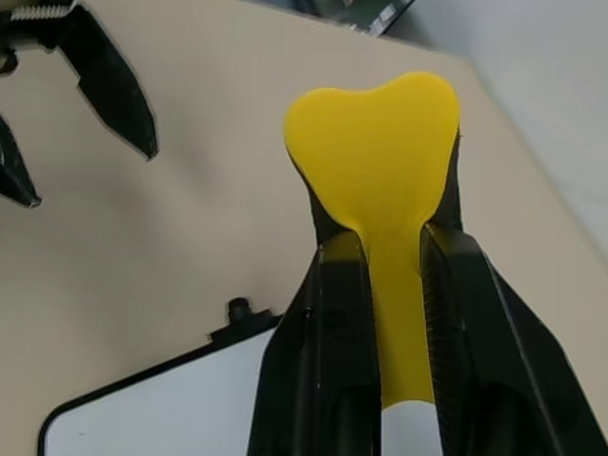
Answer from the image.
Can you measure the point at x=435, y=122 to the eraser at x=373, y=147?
About 0.013 m, straight-line.
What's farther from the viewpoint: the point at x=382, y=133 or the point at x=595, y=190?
The point at x=595, y=190 is the farther one.
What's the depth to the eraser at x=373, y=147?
About 0.098 m from the camera.
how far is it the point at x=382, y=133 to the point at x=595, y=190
Estimated: 0.569 m.
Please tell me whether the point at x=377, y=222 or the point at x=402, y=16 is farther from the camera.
The point at x=402, y=16 is farther.
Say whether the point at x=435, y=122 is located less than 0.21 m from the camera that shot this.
yes
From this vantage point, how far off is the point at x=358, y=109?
It's 0.098 m away.
